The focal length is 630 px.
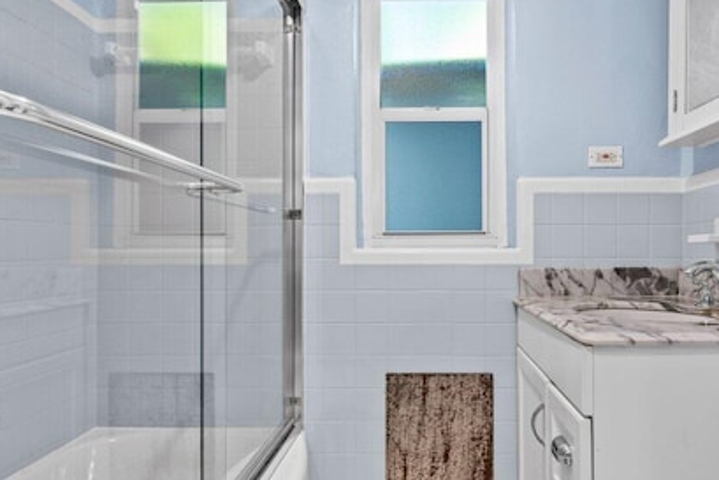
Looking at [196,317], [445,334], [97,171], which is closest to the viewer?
[97,171]

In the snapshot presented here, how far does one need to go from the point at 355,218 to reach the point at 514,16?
909 millimetres

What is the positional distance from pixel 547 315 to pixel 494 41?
1206 millimetres

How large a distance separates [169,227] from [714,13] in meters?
1.62

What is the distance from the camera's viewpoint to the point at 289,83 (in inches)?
85.7

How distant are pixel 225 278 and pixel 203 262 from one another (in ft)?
0.47

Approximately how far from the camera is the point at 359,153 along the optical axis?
229 centimetres

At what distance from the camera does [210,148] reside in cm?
145

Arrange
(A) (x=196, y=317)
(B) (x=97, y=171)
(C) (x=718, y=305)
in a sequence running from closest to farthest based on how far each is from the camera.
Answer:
(B) (x=97, y=171) → (A) (x=196, y=317) → (C) (x=718, y=305)

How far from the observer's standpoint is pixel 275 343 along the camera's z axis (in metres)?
1.97

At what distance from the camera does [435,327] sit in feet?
7.18

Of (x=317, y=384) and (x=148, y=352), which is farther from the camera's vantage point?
(x=317, y=384)

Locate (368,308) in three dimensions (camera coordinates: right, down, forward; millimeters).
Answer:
(34, 242, 2211)

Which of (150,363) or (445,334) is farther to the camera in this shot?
(445,334)

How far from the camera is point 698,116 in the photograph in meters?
1.83

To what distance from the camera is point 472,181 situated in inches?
92.9

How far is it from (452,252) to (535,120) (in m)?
0.55

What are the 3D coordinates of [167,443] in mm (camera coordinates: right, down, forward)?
(-386, 414, 1287)

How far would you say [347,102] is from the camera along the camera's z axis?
7.43 ft

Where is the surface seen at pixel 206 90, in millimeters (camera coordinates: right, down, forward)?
(-333, -326, 1423)

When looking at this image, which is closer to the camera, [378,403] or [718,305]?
[718,305]

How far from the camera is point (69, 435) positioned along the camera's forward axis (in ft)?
3.58

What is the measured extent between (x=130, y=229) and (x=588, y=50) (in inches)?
67.8
